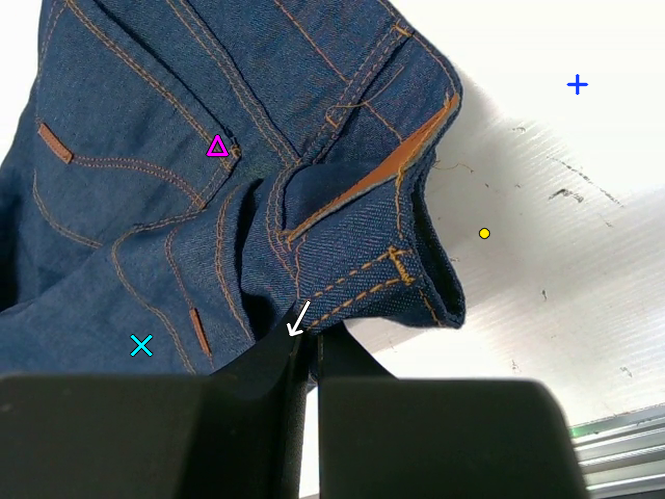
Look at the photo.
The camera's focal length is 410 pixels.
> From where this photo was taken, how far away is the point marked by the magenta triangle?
around 26.1 cm
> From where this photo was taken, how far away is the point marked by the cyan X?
around 31.8 cm
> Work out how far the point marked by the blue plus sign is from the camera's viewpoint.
around 18.4 cm
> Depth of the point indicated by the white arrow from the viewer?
around 10.3 cm
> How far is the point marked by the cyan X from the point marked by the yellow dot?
around 26.5 cm
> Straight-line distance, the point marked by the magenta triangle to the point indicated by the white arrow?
around 19.4 cm
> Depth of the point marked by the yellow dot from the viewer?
around 22.3 cm
